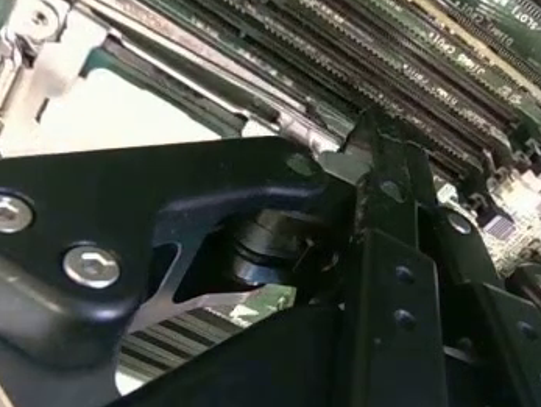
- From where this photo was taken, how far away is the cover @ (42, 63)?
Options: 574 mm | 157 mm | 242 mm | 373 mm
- 157 mm
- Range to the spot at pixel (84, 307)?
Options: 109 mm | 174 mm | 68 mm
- 68 mm
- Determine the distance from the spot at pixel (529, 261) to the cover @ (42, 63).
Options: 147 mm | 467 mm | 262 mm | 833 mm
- 147 mm
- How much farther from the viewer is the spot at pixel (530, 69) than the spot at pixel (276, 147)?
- 31 mm
